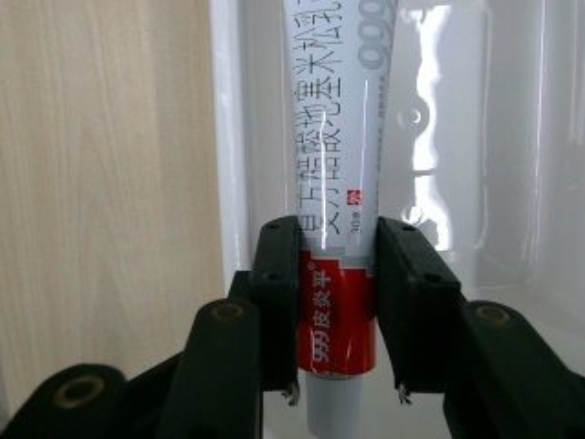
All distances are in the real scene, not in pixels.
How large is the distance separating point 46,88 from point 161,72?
0.065 metres

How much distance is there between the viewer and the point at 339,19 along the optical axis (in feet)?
0.282

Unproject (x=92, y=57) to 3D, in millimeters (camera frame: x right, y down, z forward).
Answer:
(-112, -91, 222)

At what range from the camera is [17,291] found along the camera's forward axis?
0.778ft

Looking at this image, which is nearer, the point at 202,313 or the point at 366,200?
the point at 202,313

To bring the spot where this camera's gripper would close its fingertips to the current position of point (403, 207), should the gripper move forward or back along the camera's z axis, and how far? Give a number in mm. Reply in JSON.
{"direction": "forward", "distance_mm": 124}

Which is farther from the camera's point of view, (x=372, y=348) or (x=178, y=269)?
(x=178, y=269)

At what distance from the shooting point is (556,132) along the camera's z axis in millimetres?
233

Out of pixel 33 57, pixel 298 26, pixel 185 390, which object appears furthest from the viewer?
pixel 33 57

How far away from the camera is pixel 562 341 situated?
25.1cm

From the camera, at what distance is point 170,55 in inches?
8.81

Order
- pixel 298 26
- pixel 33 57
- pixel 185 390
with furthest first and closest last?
1. pixel 33 57
2. pixel 298 26
3. pixel 185 390

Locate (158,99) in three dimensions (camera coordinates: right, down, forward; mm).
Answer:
(-76, -68, 226)

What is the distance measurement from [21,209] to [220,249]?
117mm

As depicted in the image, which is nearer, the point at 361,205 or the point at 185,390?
the point at 185,390

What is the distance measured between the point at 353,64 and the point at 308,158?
0.023 metres

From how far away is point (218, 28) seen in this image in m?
0.222

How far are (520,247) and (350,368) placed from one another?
0.634ft

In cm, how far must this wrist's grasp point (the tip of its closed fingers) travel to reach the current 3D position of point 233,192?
13.2

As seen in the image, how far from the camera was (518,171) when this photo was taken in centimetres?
23.5

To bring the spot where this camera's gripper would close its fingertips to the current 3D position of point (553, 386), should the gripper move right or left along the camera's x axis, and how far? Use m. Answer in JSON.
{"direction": "right", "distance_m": 0.024}

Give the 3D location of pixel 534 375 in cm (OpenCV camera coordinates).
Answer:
(3.3, 2.2, 5.4)

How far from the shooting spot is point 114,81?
0.736 feet

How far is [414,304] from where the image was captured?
7.3 cm

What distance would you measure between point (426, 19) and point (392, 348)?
206 mm

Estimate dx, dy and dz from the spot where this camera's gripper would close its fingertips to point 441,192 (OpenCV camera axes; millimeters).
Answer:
(79, -22, 123)

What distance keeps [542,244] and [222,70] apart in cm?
21.8
